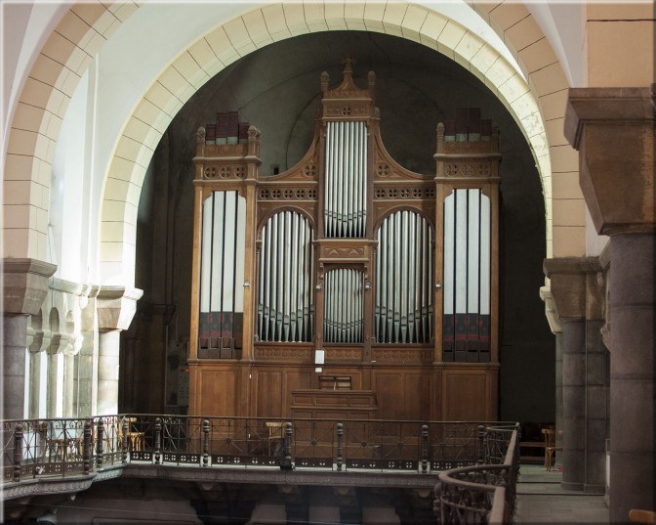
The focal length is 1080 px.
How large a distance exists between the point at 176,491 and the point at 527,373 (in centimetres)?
811

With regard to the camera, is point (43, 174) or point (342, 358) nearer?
point (43, 174)

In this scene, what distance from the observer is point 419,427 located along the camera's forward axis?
14938mm

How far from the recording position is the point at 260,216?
16.0 m

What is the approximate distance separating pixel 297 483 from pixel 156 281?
8.21m

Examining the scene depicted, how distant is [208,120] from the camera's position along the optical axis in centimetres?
2022

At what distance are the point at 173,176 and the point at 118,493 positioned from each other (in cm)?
823

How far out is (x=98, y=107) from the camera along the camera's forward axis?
14836mm

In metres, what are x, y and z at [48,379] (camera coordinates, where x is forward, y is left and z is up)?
(13.86, 3.60, -1.51)

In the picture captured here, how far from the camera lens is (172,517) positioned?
1410 centimetres

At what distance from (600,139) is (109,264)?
34.0ft

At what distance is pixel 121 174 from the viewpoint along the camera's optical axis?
15195 millimetres

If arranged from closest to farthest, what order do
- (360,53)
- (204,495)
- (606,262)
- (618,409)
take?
(618,409) → (606,262) → (204,495) → (360,53)

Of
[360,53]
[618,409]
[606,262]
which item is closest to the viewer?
[618,409]

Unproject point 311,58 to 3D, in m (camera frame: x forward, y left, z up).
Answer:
(20.23, 0.30, 3.84)

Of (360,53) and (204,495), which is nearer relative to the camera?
(204,495)

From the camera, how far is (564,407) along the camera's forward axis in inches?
468

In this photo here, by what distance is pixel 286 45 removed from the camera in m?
19.7

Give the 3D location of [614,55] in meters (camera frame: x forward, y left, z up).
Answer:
(6.08, -1.62, 1.17)

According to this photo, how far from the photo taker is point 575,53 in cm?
992

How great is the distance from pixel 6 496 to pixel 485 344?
717 centimetres

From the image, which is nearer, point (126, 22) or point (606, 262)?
point (606, 262)

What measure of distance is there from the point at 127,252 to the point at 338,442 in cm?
428
